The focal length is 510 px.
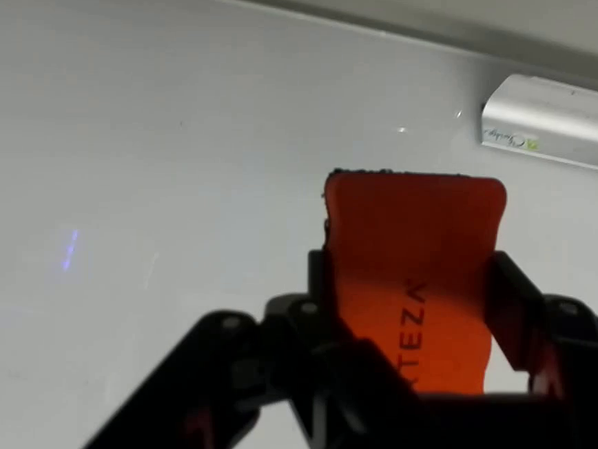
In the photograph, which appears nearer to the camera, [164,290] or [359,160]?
[164,290]

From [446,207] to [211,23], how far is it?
1.013 feet

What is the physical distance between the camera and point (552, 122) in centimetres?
41.2

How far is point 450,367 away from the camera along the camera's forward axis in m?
0.159

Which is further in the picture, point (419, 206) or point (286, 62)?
point (286, 62)

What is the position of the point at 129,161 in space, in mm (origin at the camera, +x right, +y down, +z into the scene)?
(-117, -43, 354)

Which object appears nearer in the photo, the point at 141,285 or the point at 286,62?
the point at 141,285

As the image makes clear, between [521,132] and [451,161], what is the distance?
0.207ft

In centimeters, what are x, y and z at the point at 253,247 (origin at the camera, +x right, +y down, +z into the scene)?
(-3.3, 1.6, 36.7)

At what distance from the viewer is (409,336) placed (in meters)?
0.158

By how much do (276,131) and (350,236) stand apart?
0.824 feet

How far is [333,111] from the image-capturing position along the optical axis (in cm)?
40.5

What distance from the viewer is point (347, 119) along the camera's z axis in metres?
0.406

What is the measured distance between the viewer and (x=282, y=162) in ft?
1.267

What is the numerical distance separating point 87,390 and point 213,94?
0.723ft

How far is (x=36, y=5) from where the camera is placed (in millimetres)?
364

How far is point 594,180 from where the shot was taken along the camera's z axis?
433 mm

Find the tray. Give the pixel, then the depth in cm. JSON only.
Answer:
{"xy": [563, 116], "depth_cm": 40.8}

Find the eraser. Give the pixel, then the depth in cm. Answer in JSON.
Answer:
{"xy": [415, 252], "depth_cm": 15.4}
